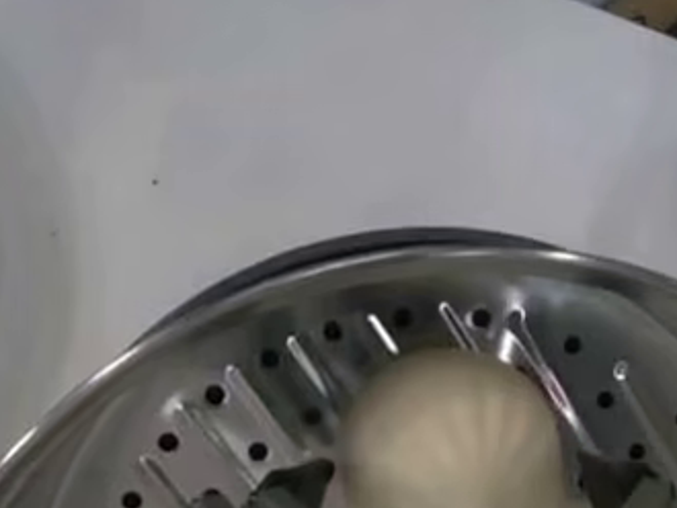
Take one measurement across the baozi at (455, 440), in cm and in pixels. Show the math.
True size ≈ 7.7 cm
Endpoints: (343, 440), (559, 440)
Size in the image = 559 - 343 = 216 px
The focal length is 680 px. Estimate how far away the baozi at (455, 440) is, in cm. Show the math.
Depth = focal length * true size / size in the image = 680 * 7.7 / 216 = 24.2 cm
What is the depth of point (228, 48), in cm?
34.8
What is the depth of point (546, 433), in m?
0.243
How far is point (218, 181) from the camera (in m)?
0.360
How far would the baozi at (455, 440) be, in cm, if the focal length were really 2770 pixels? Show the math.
Depth = focal length * true size / size in the image = 2770 * 7.7 / 216 = 98.7 cm
